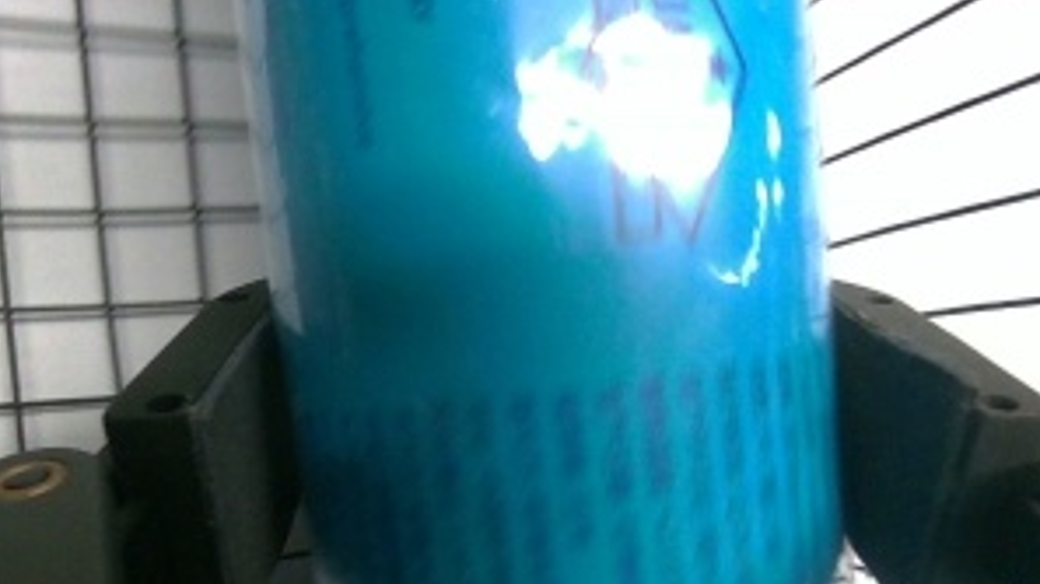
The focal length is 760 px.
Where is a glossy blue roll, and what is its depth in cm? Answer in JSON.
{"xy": [537, 138], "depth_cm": 6.9}
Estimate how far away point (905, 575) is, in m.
0.089
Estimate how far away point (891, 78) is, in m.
0.168
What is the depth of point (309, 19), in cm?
7.5
